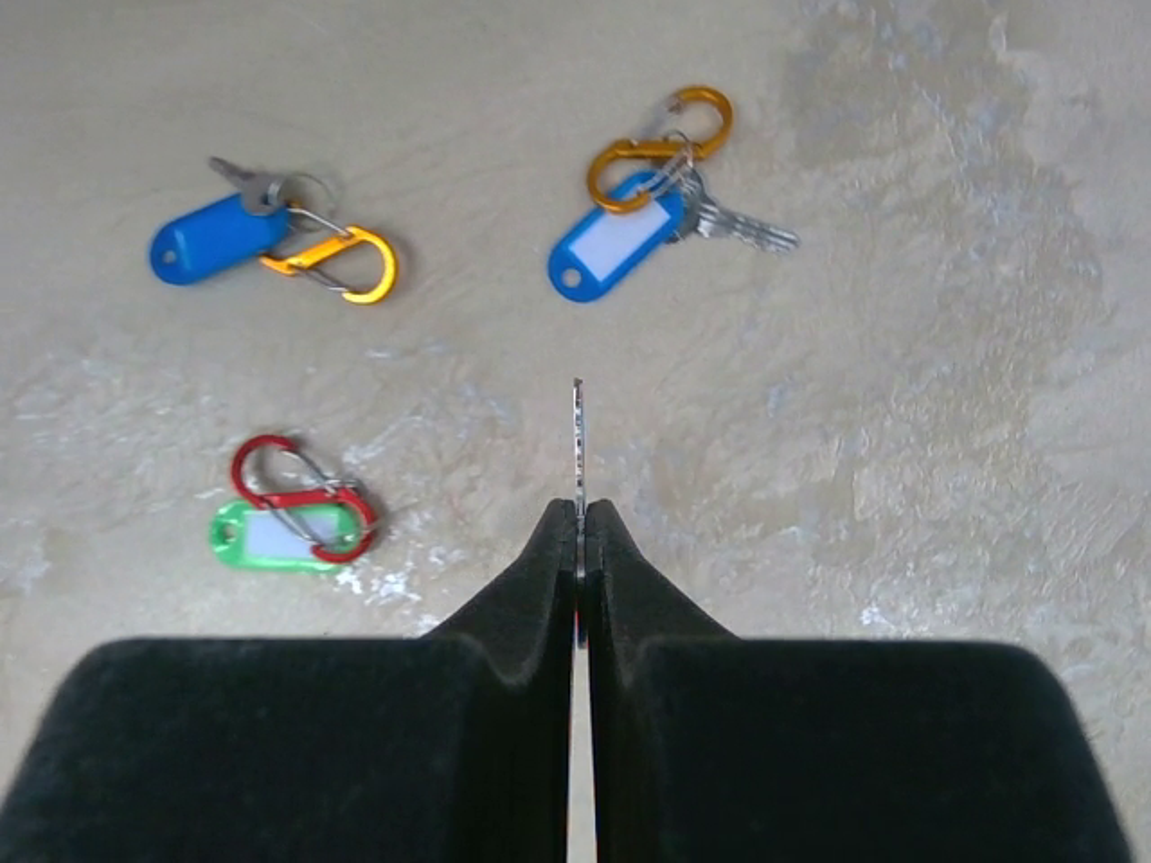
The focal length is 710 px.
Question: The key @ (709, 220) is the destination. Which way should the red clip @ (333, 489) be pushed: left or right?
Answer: right

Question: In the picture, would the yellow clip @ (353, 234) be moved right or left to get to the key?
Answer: right

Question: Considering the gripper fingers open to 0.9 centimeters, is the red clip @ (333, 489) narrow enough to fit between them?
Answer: no

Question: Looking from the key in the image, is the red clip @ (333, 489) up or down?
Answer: down

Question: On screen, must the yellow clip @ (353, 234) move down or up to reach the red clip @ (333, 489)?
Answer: down

